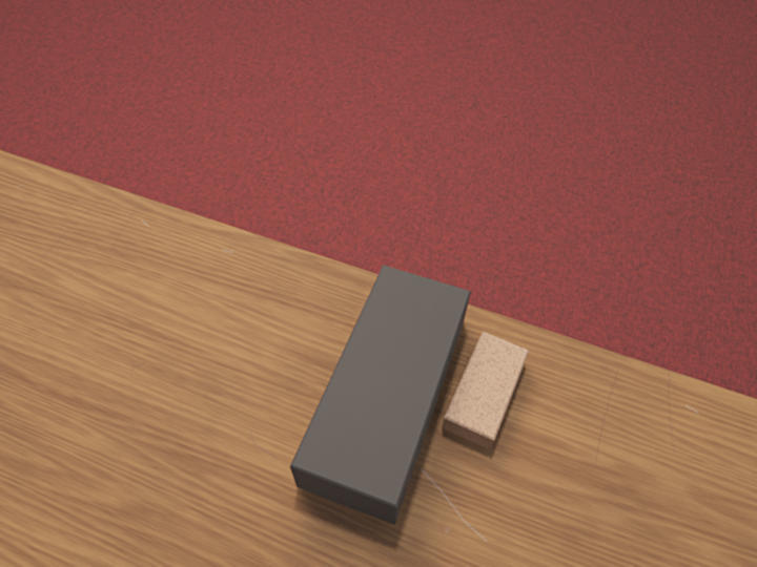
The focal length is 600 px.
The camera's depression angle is 55 deg.
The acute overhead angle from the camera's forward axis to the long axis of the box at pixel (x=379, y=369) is 20 deg.
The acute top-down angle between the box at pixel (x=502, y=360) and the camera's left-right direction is 64 deg.
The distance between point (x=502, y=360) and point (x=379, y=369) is 6 cm.
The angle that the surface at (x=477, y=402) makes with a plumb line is 90 deg.
